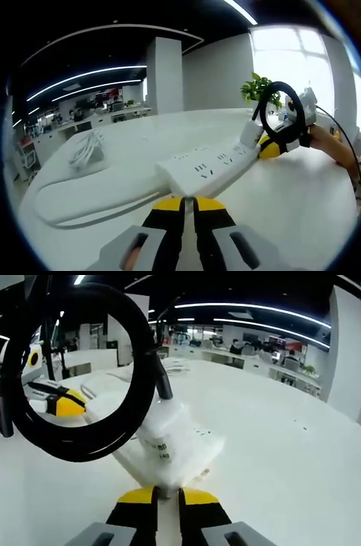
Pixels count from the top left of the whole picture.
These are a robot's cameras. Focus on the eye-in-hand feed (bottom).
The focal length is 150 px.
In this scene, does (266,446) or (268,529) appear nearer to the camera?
(268,529)

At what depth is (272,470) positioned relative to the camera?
0.156 metres

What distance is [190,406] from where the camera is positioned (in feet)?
0.988

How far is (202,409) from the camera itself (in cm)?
29.5

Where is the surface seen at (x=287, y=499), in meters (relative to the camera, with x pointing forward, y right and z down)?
(0.114, 0.120, 0.093)

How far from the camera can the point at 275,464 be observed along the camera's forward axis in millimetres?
166

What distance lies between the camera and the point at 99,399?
23.7 centimetres

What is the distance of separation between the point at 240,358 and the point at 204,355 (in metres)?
0.689

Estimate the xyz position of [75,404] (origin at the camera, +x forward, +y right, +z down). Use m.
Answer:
(0.205, -0.169, -0.012)

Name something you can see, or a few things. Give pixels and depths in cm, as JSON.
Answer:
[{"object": "charger", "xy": [160, 419], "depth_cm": 9.0}, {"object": "strip", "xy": [179, 448], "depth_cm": 10.0}]

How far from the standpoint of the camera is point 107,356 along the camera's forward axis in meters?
1.829

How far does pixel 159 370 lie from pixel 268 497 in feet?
0.511

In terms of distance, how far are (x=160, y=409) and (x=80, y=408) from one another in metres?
0.192

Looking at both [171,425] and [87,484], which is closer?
[171,425]

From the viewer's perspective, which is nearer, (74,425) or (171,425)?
(171,425)

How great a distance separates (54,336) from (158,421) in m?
1.604

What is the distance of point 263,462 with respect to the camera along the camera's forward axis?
16.9 cm

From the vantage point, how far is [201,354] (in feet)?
8.547
